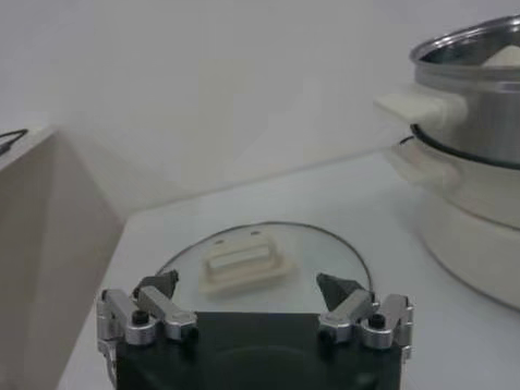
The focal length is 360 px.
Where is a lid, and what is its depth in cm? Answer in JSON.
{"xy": [249, 270], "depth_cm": 40.6}
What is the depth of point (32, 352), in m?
0.856
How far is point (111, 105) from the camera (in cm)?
61.4
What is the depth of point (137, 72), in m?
0.592
